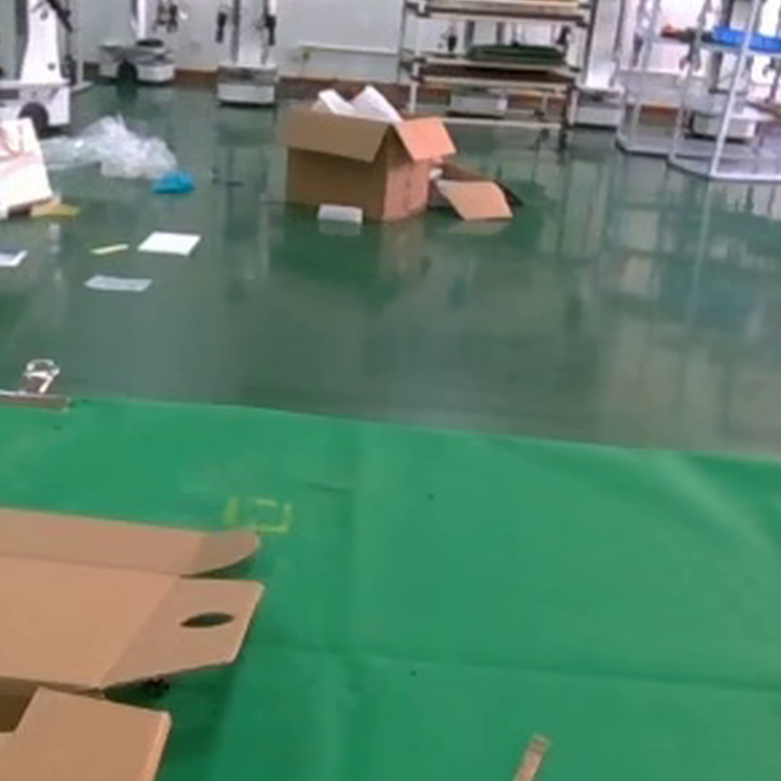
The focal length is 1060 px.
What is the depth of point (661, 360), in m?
2.98
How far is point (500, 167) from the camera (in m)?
5.00
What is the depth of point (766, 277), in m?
3.75
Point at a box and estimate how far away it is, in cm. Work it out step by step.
Position in the image: (360, 165)
Endpoints: (287, 158), (431, 171)
Size in the image = √((431 − 287)² + (171 − 158)²) = 145 px
Real size ≈ 57.3 cm
Distance = focal length × real size ÷ size in the image = 1060 × 57.3 ÷ 145 = 418.9 cm
